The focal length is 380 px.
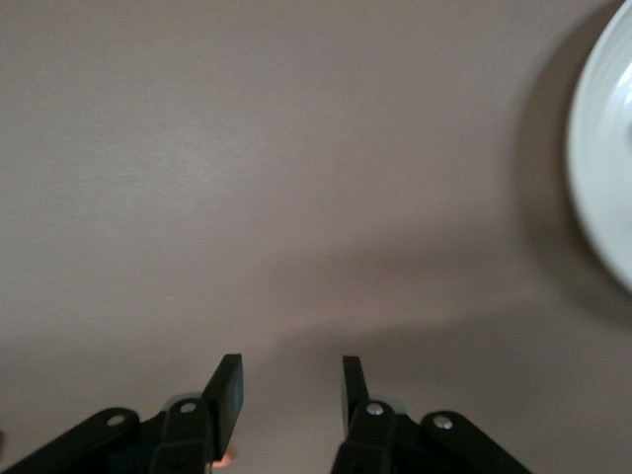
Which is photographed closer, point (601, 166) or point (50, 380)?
point (601, 166)

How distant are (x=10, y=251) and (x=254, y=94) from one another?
0.569 feet

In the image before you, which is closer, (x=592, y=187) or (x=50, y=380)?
(x=592, y=187)

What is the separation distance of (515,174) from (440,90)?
64mm

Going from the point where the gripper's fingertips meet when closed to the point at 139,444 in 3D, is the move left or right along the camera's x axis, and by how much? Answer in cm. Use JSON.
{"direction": "left", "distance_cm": 3.9}

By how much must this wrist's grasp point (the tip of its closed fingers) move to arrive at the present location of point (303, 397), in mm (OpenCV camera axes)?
(2, 36, 66)

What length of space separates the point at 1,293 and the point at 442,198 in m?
0.269

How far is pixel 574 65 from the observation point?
0.209 meters

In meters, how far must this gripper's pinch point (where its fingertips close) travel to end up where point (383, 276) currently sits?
0.085

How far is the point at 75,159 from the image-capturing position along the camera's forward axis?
222 millimetres

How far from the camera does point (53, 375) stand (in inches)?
9.15

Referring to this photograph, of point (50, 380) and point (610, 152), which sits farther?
point (50, 380)

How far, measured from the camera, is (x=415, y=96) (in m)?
0.214

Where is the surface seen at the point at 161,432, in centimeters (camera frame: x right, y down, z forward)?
(-4.5, 5.5, 10.8)

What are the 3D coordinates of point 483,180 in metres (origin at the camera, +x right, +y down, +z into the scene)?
(0.094, -0.033, 0.216)

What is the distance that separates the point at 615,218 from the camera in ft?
0.679

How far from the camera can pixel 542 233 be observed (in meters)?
0.217

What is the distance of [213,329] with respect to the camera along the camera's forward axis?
0.747ft

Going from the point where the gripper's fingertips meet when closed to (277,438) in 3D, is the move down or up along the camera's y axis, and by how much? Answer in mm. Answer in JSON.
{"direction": "down", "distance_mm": 63}

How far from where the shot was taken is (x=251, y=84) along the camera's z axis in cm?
21.6

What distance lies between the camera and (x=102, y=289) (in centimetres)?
22.7

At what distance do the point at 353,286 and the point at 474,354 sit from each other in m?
0.083

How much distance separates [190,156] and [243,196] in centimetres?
3.8

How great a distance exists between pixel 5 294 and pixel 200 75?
0.177 meters

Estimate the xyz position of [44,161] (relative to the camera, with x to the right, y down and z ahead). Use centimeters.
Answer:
(-16.1, -4.5, 22.2)
